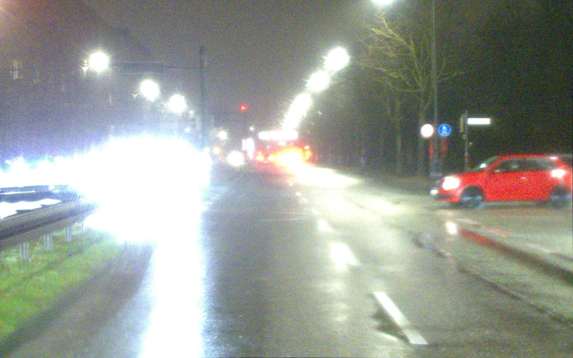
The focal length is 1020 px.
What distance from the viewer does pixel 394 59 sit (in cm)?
5636

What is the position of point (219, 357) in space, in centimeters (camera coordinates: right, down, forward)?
(-50, 140, 792)

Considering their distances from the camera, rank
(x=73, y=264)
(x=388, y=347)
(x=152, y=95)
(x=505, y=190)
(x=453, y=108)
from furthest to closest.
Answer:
(x=453, y=108) > (x=152, y=95) > (x=505, y=190) > (x=73, y=264) > (x=388, y=347)

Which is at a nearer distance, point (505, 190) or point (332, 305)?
point (332, 305)

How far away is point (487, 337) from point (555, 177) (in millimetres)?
19767

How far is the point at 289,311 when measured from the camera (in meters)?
10.5

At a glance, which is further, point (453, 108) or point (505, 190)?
point (453, 108)

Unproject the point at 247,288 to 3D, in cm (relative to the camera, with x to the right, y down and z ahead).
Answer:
(-43, 131, 1185)

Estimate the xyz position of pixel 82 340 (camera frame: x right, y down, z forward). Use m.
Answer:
(-1.72, 1.39, 8.69)

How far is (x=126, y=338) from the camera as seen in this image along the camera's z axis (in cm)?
873

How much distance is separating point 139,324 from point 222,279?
336cm

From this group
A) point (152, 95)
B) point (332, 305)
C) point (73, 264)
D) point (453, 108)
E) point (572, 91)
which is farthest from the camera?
point (572, 91)

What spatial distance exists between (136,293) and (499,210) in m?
17.3

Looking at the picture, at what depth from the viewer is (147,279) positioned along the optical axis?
12.8 metres

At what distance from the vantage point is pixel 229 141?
42238mm

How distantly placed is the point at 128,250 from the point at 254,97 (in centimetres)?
2784

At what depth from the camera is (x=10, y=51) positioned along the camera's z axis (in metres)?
59.5

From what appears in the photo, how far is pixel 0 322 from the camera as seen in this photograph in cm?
828

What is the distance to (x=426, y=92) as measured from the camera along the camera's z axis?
52.9 metres

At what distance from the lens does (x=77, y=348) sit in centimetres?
832

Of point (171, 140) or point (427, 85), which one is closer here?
point (171, 140)

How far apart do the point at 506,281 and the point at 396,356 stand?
524 cm

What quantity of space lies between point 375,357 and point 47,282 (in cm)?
417
